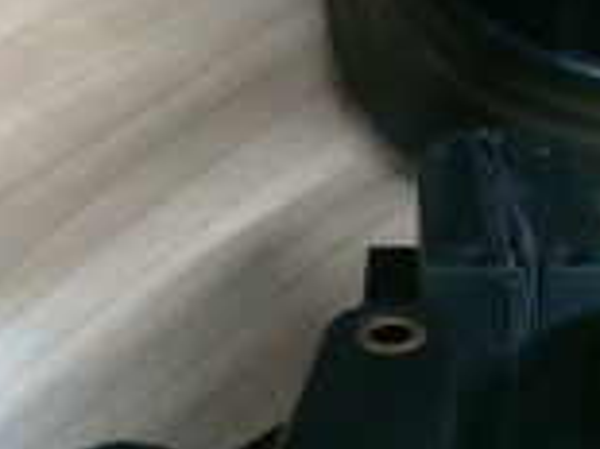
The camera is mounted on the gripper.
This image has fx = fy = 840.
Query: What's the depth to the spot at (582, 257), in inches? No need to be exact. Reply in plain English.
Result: The spot at (582, 257) sits 3 inches from the camera.
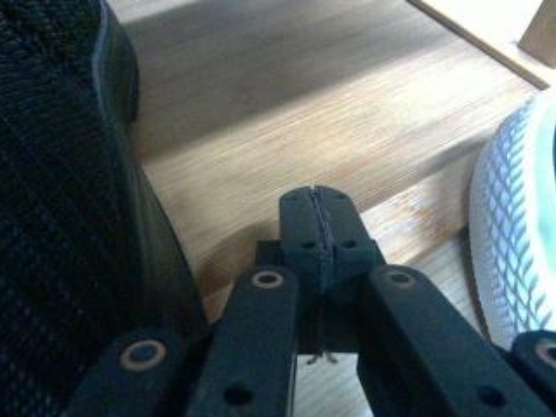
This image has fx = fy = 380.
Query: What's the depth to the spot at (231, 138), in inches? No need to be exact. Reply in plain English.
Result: The spot at (231, 138) sits 6 inches from the camera.
